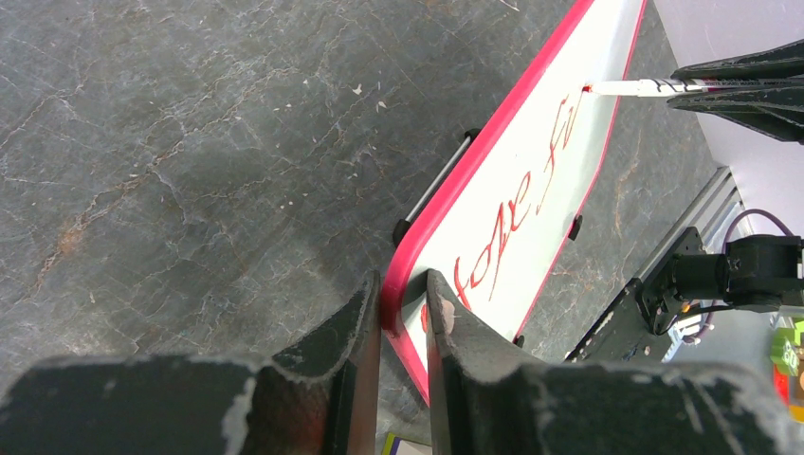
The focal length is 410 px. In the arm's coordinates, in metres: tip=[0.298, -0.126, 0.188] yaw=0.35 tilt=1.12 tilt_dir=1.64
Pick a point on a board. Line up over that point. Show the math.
Board: pixel (486, 234)
Going straight down, the gripper lands at: (284, 290)
Gap right in the picture ≈ 0.050 m
Gap up in the picture ≈ 0.022 m
Picture right, in the arm's axes = (cos(yaw), sin(yaw)) = (cos(0.35), sin(0.35)) = (0.939, 0.343)
Picture up, in the arm's axes = (-sin(yaw), cos(yaw)) = (-0.343, 0.939)
Move = gap right · picture right + gap up · picture up = 0.050 · (0.939, 0.343) + 0.022 · (-0.343, 0.939) = (0.039, 0.038) m
Goal = tip + move = (0.298, -0.126) + (0.039, 0.038) = (0.337, -0.088) m
Distance to move = √(0.039² + 0.038²) = 0.054 m
Lined up before moving (within 0.02 m)? 0.054 ≥ 0.02, so no
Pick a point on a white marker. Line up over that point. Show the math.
White marker: pixel (646, 87)
Going straight down, the gripper lands at: (284, 290)
Gap right in the picture ≈ 0.163 m
Gap up in the picture ≈ 0.116 m
Picture right, in the arm's axes = (cos(yaw), sin(yaw)) = (cos(0.35), sin(0.35)) = (0.939, 0.343)
Picture up, in the arm's axes = (-sin(yaw), cos(yaw)) = (-0.343, 0.939)
Move = gap right · picture right + gap up · picture up = 0.163 · (0.939, 0.343) + 0.116 · (-0.343, 0.939) = (0.113, 0.165) m
Goal = tip + move = (0.298, -0.126) + (0.113, 0.165) = (0.411, 0.039) m
Distance to move = √(0.113² + 0.165²) = 0.200 m
Lined up before moving (within 0.02 m)? 0.200 ≥ 0.02, so no
